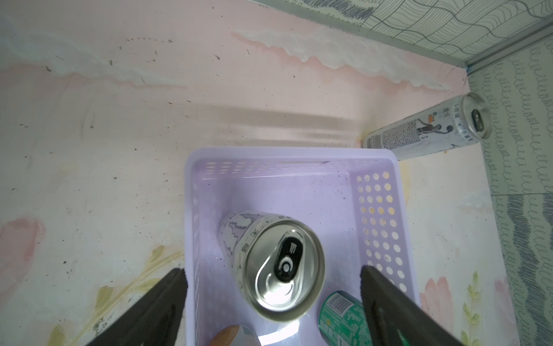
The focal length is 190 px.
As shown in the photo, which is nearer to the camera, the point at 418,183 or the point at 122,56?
the point at 122,56

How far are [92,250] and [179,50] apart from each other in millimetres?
245

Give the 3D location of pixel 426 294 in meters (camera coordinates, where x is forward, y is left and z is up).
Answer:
(0.346, -0.274, -0.210)

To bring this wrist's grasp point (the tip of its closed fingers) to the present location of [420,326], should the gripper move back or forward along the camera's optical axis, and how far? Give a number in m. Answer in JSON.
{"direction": "back", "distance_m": 0.034}

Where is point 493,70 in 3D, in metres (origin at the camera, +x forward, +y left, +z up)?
(0.524, -0.597, 0.248)

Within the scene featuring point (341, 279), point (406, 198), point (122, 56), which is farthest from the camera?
point (406, 198)

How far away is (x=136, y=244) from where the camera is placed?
0.213m

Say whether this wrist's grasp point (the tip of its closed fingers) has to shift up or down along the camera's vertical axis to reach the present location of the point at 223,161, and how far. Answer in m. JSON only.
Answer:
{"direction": "up", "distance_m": 0.057}

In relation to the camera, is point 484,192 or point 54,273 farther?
point 484,192

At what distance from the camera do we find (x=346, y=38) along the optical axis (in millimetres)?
377

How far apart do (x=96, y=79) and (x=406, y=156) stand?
41.5 centimetres

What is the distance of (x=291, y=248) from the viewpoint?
0.396 ft

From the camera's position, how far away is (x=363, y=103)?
36.5 centimetres

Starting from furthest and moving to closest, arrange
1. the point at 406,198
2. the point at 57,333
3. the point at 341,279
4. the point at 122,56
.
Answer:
the point at 406,198 > the point at 341,279 > the point at 122,56 > the point at 57,333

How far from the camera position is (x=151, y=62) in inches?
9.76

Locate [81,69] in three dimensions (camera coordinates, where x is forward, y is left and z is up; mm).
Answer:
(221, 218, 106)

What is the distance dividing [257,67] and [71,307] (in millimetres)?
341

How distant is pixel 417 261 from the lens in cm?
35.1

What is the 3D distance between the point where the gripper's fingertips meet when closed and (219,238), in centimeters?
14.9

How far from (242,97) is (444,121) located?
10.07 inches

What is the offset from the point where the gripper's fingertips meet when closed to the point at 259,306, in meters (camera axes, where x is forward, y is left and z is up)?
(0.016, 0.008, -0.023)

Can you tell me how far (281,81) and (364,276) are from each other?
0.283 metres

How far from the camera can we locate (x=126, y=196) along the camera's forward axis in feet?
0.713

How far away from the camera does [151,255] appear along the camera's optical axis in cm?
21.7

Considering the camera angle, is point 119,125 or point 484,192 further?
point 484,192

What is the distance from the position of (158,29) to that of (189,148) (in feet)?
0.513

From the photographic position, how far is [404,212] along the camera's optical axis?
245mm
